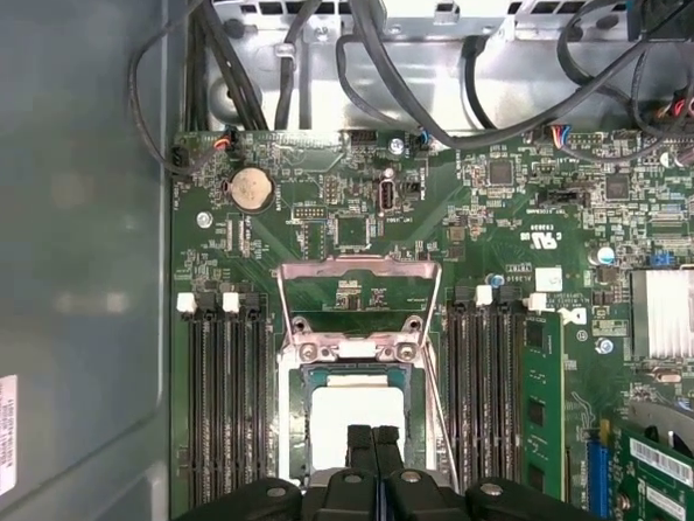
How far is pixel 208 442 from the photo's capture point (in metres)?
0.218

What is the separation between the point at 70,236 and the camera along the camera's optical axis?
0.485 feet

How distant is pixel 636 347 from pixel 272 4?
0.801 feet

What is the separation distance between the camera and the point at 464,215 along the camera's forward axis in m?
0.227

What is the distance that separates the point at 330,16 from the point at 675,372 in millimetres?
247

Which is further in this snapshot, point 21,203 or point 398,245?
point 398,245

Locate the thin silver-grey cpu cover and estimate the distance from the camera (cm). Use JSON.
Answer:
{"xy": [358, 264], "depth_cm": 22.4}

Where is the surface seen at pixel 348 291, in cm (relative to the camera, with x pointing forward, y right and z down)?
(22.5, 0.1, 1.5)

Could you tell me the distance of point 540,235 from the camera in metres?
0.227

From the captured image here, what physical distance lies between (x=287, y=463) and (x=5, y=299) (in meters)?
0.146

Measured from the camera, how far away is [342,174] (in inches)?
9.01

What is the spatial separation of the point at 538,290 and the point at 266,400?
14.2 centimetres

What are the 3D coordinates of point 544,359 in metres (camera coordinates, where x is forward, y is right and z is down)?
(0.200, 0.086, 0.043)

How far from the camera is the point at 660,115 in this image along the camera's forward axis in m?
0.228

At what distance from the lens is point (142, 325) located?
0.655 feet

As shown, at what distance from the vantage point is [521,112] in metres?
0.244

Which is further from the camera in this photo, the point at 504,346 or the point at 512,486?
the point at 504,346
